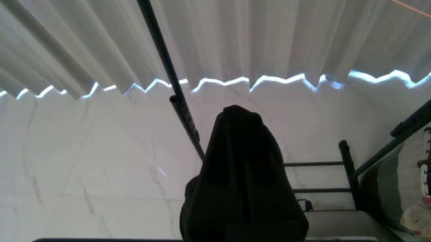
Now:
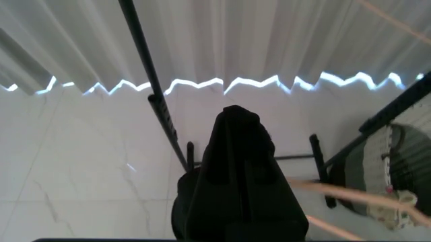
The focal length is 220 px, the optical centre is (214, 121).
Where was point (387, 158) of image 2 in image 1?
[424, 165]
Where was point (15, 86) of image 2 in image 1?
[65, 91]
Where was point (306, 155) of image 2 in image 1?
[335, 162]
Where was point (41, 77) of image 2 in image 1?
[86, 84]
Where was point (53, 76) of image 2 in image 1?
[96, 82]
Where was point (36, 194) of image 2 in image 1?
[77, 187]
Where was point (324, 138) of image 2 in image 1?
[355, 144]
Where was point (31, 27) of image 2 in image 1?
[79, 40]
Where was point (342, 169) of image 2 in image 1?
[374, 178]
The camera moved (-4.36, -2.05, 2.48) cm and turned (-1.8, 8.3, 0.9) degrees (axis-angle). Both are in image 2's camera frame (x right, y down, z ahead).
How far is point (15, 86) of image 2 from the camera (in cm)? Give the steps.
In image 1: (65, 91)
Lens distortion: small
With the camera's turn undone = (65, 91) rotated by (1.8, -8.3, -0.9) degrees = (11, 83)
Disparity in x = 11 − 15 = -4 px, too small to triangulate
Estimated depth ≈ 148.1 cm
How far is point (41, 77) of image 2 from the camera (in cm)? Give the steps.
In image 1: (86, 84)
Lens distortion: small
With the camera's turn undone = (86, 84) rotated by (1.8, -8.3, -0.9) degrees = (37, 75)
Disparity in x = 37 − 41 = -4 px, too small to triangulate
Estimated depth ≈ 142.3 cm
